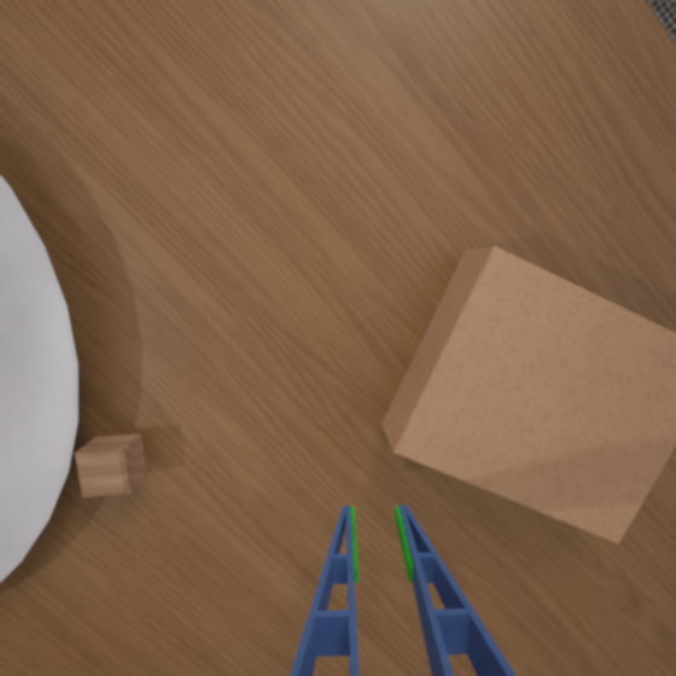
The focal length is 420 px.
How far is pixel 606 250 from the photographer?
0.565 ft

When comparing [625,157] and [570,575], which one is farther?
[570,575]

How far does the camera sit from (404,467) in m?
0.183

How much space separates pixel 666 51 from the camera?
16.1 centimetres

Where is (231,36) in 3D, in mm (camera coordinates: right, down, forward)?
(-39, -111, 153)

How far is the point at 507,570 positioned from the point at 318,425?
0.373 ft

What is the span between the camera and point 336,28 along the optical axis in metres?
0.154

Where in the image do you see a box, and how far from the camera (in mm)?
[540,394], 149 mm

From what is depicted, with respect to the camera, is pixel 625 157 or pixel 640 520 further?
pixel 640 520

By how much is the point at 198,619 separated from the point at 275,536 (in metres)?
0.054

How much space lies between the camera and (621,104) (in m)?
0.163

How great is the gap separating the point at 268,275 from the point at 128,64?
0.091m

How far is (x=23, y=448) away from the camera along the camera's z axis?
0.526 ft

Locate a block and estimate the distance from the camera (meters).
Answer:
(111, 465), 0.158 meters

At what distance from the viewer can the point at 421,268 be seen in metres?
0.170

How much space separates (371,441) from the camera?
0.593ft

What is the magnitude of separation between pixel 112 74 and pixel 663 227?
0.224 metres

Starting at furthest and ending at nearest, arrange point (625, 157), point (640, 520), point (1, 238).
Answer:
point (640, 520) > point (625, 157) > point (1, 238)

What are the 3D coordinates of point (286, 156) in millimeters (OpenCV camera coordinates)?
(-20, -70, 161)
